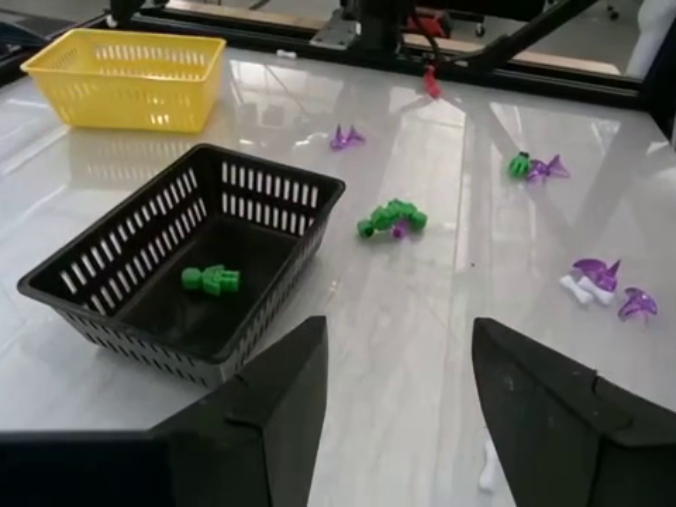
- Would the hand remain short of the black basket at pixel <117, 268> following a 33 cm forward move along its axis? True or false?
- false
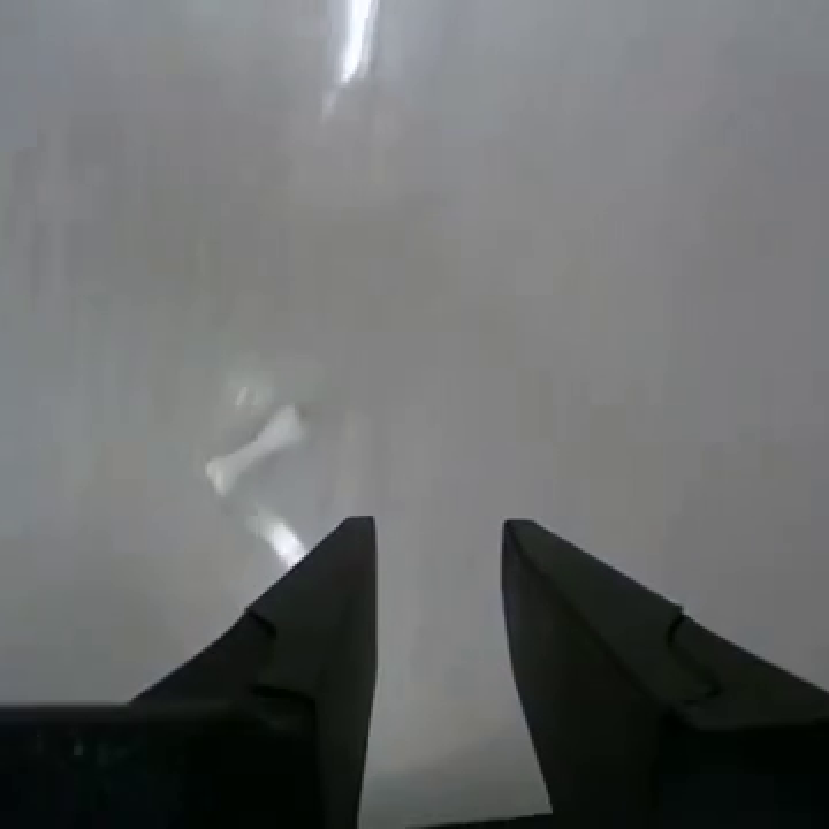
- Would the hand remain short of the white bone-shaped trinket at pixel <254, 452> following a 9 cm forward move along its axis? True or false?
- false
